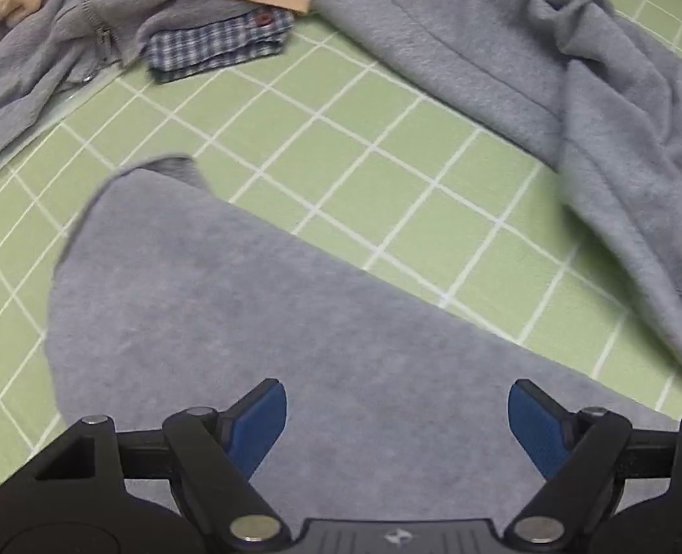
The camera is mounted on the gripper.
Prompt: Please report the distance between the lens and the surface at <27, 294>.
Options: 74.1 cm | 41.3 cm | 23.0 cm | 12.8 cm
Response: 23.0 cm

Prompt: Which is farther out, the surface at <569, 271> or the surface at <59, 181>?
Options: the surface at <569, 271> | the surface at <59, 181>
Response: the surface at <59, 181>

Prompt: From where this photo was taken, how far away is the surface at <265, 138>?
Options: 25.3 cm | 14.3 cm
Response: 25.3 cm

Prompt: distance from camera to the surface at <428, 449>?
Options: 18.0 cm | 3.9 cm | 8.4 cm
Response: 18.0 cm

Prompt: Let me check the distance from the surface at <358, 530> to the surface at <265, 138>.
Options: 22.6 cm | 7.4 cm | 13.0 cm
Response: 22.6 cm

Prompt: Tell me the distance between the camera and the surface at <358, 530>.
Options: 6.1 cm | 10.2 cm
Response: 6.1 cm

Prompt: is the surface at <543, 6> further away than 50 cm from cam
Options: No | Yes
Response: No

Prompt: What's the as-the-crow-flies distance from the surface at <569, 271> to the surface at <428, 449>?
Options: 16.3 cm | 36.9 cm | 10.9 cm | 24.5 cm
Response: 10.9 cm

